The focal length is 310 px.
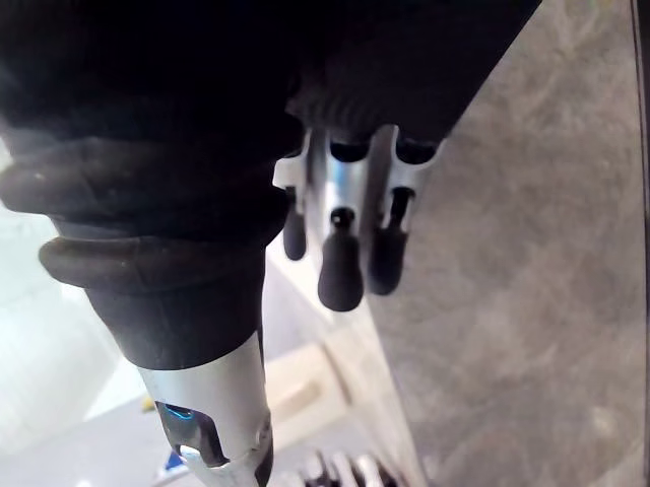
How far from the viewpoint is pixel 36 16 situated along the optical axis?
0.031m

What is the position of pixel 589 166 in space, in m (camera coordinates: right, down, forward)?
(0.142, -0.047, 0.160)

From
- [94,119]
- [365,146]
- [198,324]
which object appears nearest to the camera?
[94,119]

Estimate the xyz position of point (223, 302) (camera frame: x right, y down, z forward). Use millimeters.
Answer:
(-20, 10, 66)

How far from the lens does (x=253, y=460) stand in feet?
0.300

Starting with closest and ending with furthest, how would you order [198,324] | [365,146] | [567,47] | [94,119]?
[94,119] → [198,324] → [365,146] → [567,47]

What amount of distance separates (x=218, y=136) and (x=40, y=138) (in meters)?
0.024

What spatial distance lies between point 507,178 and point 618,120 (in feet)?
0.227

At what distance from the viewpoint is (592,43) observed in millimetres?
142

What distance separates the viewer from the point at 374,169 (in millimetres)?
100

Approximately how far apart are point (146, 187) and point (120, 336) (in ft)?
0.128

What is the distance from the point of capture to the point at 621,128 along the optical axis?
0.515ft

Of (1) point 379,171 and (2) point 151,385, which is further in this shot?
(1) point 379,171

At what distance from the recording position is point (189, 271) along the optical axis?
5.6 centimetres

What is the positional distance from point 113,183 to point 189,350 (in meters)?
0.040

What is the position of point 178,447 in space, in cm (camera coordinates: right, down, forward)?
(-3.8, 5.2, 8.4)

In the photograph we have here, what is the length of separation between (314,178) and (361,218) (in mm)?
23

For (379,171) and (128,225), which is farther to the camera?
(379,171)

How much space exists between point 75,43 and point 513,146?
0.555 feet

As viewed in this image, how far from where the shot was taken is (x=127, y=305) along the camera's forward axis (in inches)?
2.37

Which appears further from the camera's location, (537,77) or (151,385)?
(537,77)

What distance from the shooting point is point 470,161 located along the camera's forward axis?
145mm

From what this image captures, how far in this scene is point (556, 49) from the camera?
13.9 centimetres
